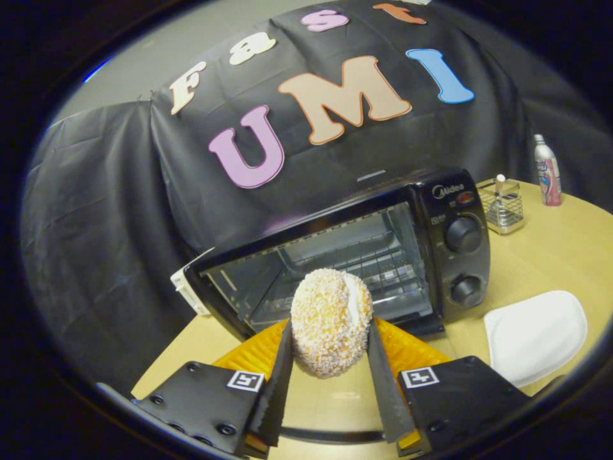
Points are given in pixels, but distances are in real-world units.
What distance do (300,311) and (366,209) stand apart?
4.15 inches

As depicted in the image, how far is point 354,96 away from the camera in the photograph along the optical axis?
50.2cm

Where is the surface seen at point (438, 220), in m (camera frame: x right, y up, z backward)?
(0.108, 0.011, -0.148)

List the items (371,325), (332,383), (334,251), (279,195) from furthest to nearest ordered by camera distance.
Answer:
(279,195), (334,251), (332,383), (371,325)

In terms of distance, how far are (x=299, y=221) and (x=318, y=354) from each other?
4.94 inches

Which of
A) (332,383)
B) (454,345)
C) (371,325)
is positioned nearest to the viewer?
(371,325)

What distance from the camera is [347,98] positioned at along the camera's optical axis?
510 mm

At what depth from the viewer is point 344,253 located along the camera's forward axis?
0.400 m

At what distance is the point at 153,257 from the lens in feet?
2.264

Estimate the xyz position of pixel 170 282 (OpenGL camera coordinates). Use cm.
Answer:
(-58.0, -23.8, -72.0)

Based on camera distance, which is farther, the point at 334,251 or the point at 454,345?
the point at 334,251

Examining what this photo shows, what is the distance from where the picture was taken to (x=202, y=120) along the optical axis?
677 mm

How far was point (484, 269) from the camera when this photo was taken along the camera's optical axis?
15.1cm

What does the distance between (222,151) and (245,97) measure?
0.834 feet

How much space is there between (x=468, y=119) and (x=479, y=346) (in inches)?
28.06

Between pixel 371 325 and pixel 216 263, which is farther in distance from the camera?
pixel 216 263

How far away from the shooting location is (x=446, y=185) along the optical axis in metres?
0.138

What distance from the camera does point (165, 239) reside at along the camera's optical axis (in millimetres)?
760

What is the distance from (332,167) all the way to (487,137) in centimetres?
55.6

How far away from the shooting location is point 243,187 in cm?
72.9

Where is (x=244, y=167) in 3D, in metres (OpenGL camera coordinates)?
(-0.227, 0.257, -0.697)

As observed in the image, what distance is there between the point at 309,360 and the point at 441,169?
210 millimetres

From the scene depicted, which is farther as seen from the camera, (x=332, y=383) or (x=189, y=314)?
(x=189, y=314)
